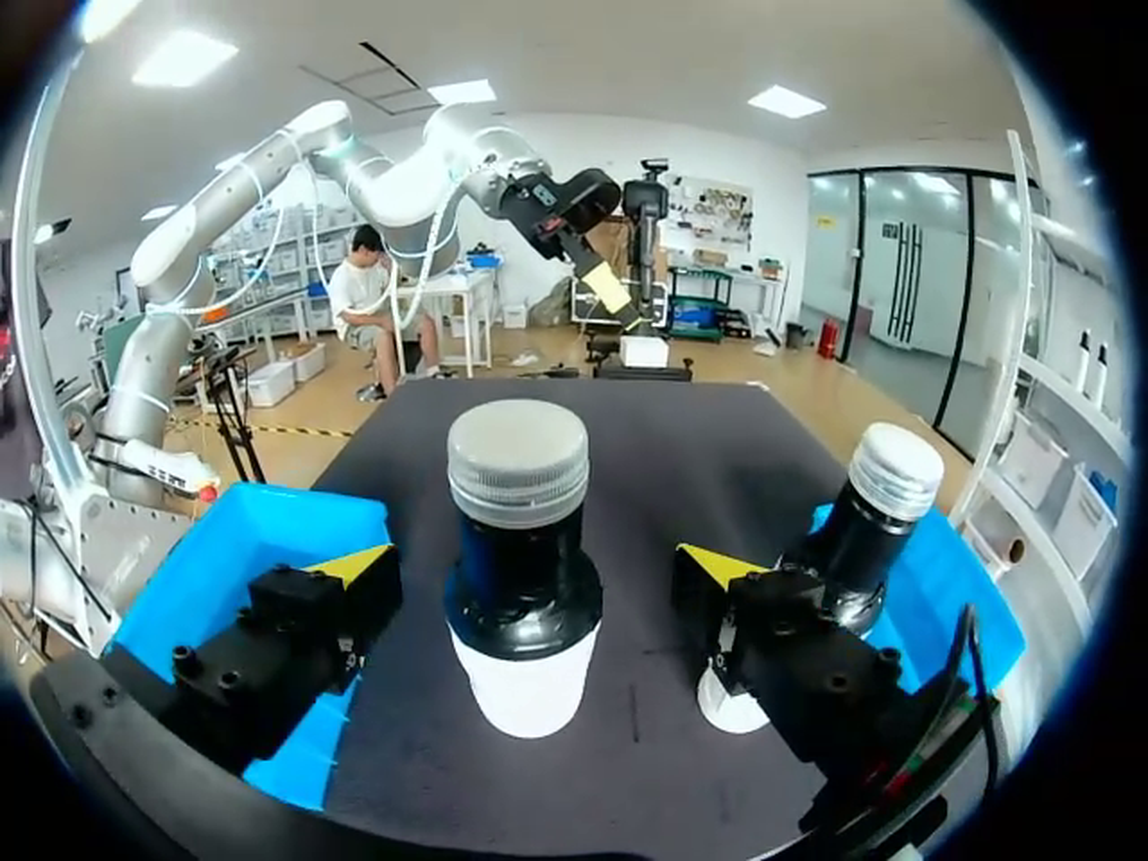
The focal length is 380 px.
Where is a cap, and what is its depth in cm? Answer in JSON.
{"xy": [515, 452], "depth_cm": 9.2}
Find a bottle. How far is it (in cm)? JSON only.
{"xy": [524, 587], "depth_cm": 10.5}
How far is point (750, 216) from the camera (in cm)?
356.5
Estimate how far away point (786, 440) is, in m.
0.48
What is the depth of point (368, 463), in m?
0.42
